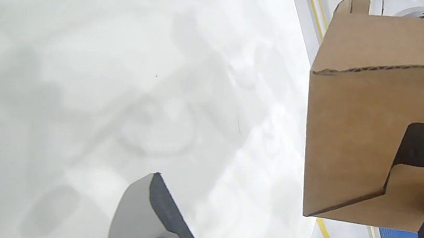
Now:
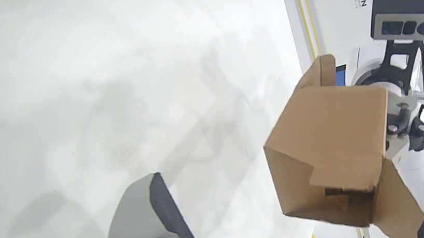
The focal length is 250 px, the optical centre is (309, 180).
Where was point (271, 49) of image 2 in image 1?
[267, 12]
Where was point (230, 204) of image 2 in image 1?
[221, 193]
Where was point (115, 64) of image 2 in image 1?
[59, 25]
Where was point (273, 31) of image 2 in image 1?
out of view
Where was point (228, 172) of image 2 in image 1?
[217, 156]
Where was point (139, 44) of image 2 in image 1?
out of view
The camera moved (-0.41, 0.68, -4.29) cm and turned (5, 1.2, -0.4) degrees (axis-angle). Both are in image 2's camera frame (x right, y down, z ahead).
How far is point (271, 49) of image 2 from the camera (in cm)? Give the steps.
Match in image 1: (267, 12)
Lens distortion: too large to triangulate
Depth ≈ 45.7 cm
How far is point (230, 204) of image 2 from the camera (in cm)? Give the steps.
Match in image 1: (221, 193)
Lens distortion: small
With the camera's turn undone = (221, 193) rotated by (-5, -1.2, 0.4) degrees = (214, 215)
Parallax in x = 214 - 230 = -16 px
Pixels from centre = 214 - 309 = -95 px
Depth = (focal length * move right - pixels from centre * move ahead) / parallax = (250 * (-0.41) - (-95) * (-4.29)) / (-16) = (-102.5 - 407.55) / (-16) = -510.05 / (-16) = 31.9 cm
